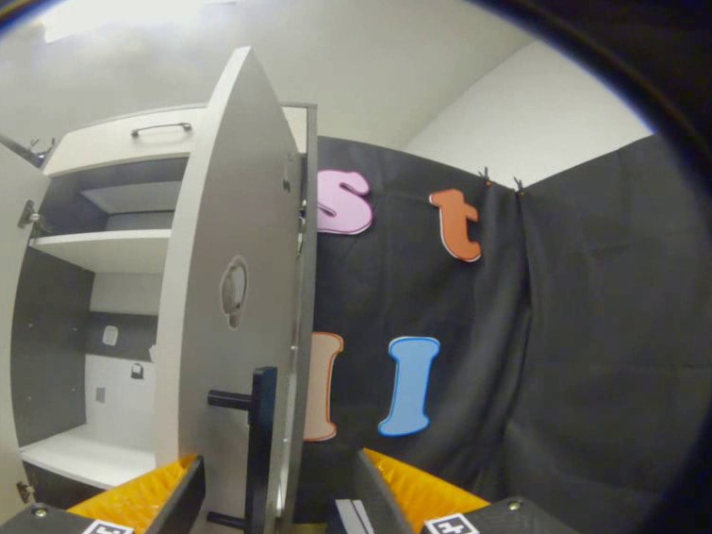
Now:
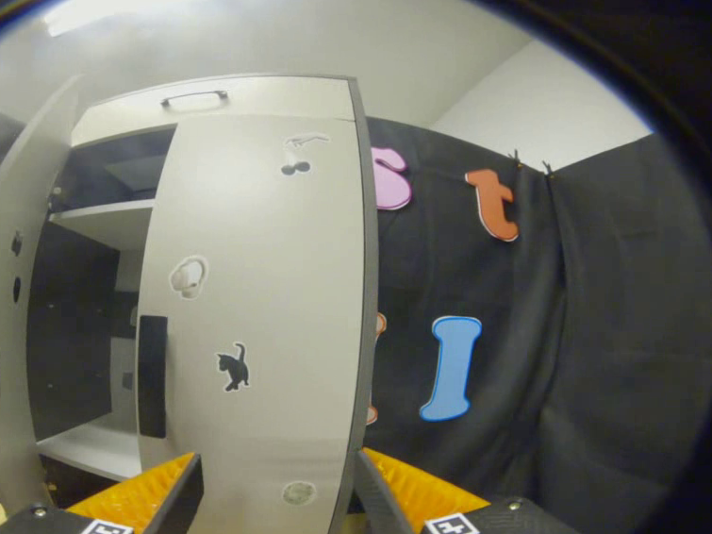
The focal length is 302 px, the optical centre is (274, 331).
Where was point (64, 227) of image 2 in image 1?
[43, 252]
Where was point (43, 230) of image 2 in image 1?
[25, 254]
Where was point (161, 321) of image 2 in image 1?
moved
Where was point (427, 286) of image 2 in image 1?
[384, 307]
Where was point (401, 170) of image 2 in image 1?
[364, 193]
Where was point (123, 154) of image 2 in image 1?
[97, 182]
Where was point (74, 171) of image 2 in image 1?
[52, 198]
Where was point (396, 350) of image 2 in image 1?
[352, 369]
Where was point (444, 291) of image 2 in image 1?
[402, 311]
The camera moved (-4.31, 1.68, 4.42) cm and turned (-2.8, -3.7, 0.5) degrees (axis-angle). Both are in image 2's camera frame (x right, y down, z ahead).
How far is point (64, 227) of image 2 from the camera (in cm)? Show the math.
In image 1: (43, 252)
Lens distortion: too large to triangulate
Depth ≈ 40.6 cm
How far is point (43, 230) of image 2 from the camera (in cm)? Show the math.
In image 1: (25, 254)
Lens distortion: too large to triangulate
Depth ≈ 35.3 cm
